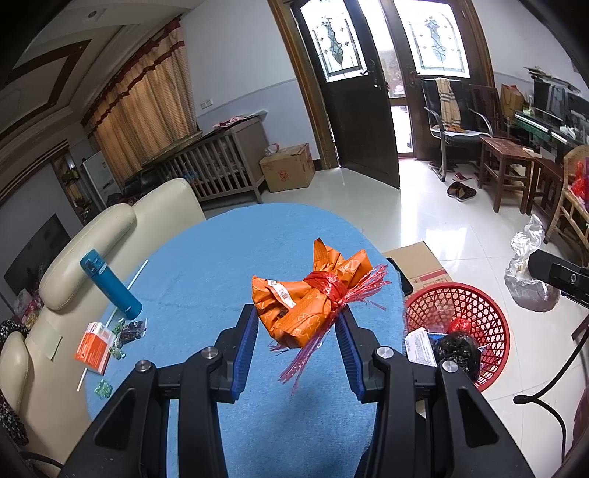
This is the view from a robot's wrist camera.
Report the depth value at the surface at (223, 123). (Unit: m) Estimated at 1.873 m.
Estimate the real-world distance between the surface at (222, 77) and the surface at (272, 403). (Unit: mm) ~2898 mm
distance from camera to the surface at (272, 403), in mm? 259 mm from the camera.
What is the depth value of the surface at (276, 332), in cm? The camera is 9.4 cm from the surface at (276, 332).
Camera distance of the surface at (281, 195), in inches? About 88.1 in from the camera.
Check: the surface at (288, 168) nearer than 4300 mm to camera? yes
